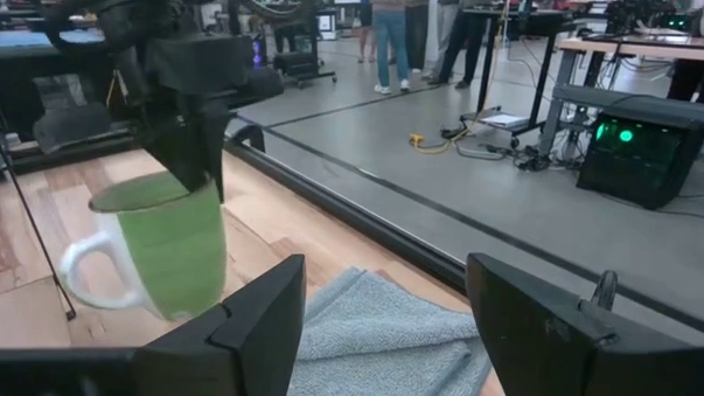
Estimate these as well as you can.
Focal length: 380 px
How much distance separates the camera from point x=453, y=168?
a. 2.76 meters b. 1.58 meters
a.
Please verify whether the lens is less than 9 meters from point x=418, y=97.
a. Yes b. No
a.
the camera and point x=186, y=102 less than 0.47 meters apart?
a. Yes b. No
a.
